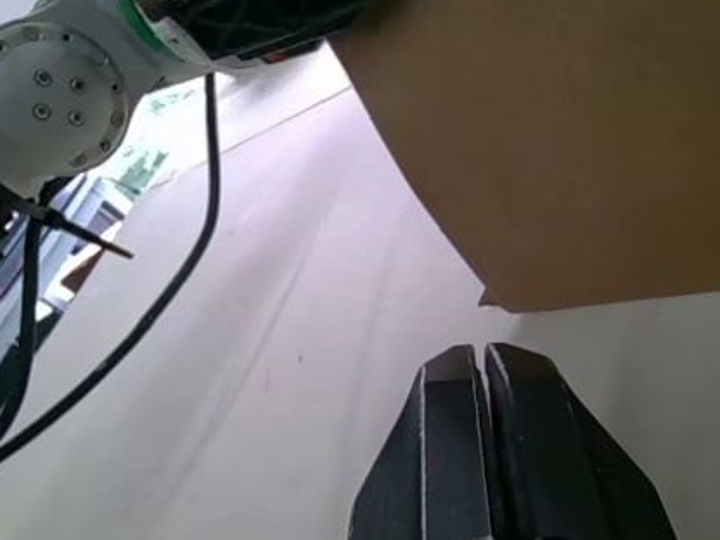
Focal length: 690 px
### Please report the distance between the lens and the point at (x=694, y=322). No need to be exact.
It's 175 mm away.

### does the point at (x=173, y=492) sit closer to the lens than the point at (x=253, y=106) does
yes

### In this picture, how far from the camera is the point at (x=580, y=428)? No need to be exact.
Roughly 70 mm.

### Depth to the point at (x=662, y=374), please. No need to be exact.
The depth is 174 mm.

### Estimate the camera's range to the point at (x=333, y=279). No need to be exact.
335 mm from the camera.

